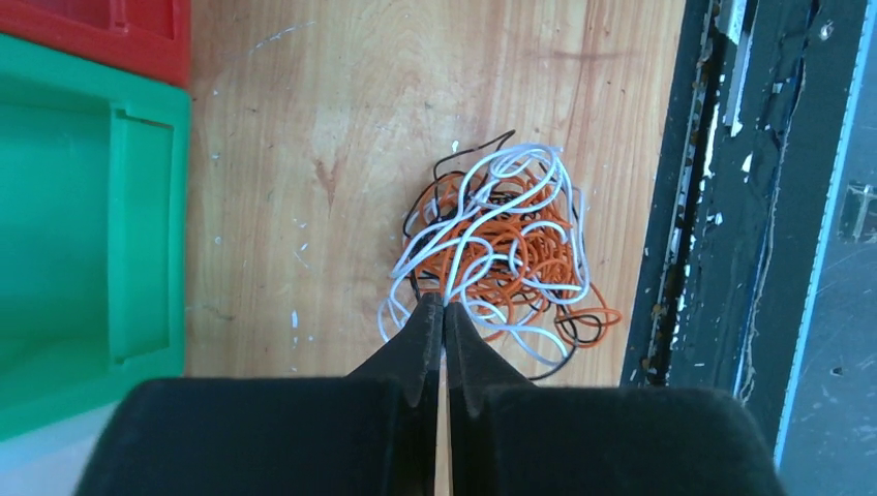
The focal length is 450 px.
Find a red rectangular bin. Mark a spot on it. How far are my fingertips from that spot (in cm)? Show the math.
Where the fingertips would meet: pixel (444, 308), depth ≈ 14.9 cm
Red rectangular bin: pixel (126, 33), depth ≈ 15.4 cm
Ahead = object depth - fingertip depth = 15.4 - 14.9 = 0.5 cm
Right of the fingertips ≈ -11.1 cm
Down from the fingertips ≈ -9.5 cm
Total distance = √(ahead² + right² + down²) = √(0.5² + (-11.1)² + (-9.5)²) = 14.6 cm
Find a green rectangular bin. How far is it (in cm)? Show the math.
Location: (117, 338)
Opposite edges: (95, 63), (95, 407)
Span in pixels = 407 - 63 = 344 px
Real span ≈ 12.0 cm
Distance from the camera = focal length · real span / span in pixels = 450 · 12.0 / 344 = 15.7 cm
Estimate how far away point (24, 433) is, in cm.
14.0
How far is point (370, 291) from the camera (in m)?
0.242
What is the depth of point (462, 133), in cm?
24.5
